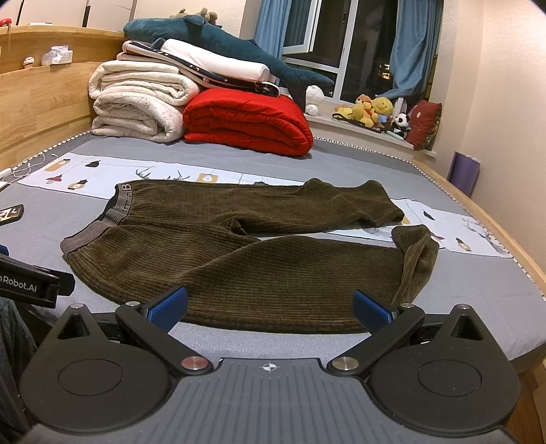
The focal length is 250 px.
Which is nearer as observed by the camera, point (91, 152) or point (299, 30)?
point (91, 152)

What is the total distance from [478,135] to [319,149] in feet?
3.68

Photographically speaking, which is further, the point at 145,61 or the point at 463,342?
the point at 145,61

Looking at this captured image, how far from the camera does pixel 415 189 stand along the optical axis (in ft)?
3.42

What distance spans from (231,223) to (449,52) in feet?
7.21

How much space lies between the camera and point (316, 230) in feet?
1.95

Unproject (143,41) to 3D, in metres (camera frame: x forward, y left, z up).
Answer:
(0.899, 0.699, 1.001)

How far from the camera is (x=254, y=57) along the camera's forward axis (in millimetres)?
1020

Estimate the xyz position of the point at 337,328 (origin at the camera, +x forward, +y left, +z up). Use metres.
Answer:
(0.350, -0.090, -0.141)

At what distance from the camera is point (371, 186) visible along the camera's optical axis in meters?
0.85

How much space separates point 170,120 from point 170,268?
872 millimetres

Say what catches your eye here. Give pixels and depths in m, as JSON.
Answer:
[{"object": "pants", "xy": [239, 260], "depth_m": 0.420}]

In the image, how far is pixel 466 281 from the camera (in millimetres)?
512

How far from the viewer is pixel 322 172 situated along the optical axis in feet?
3.26

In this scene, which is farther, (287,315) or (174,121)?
(174,121)

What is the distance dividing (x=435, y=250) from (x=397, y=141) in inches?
47.96

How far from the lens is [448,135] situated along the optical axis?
4.777 ft

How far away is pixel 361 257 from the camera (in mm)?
534
